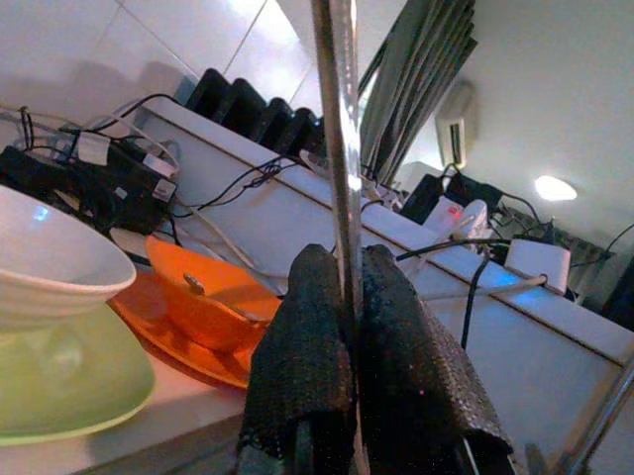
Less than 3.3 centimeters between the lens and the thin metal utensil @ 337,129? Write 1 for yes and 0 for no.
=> 0
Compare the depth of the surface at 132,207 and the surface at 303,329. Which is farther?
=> surface at 132,207
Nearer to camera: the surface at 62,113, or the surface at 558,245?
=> surface at 558,245
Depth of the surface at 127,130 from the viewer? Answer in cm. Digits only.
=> 77.0
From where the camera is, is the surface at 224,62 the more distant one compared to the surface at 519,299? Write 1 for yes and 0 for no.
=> 1
